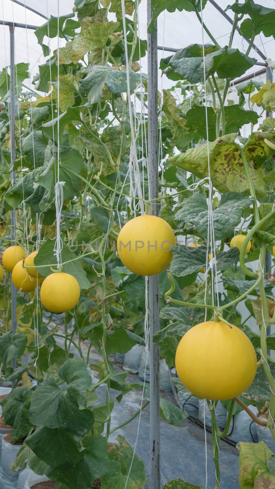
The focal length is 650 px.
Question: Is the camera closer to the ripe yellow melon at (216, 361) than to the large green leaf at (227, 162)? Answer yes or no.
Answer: yes

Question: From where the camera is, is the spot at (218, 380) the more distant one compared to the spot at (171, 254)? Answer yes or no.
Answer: no

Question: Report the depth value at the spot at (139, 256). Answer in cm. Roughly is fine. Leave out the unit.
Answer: 130

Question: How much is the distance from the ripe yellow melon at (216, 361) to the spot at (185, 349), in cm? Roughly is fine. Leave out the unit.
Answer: 6

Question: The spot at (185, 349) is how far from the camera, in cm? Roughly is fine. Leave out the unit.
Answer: 118

